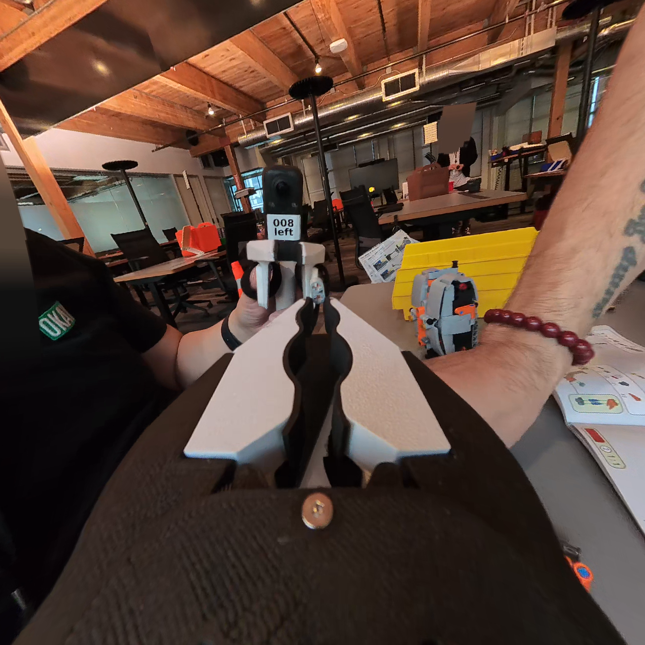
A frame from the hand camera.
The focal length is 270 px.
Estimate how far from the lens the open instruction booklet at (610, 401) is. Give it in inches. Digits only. 9.4
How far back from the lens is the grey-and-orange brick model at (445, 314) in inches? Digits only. 12.7
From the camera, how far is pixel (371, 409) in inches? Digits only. 2.9
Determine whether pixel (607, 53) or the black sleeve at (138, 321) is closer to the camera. black sleeve at (138, 321)
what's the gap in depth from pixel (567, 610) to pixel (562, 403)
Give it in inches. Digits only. 8.1
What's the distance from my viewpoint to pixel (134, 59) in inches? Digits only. 104.8
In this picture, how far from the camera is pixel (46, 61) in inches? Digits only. 113.4
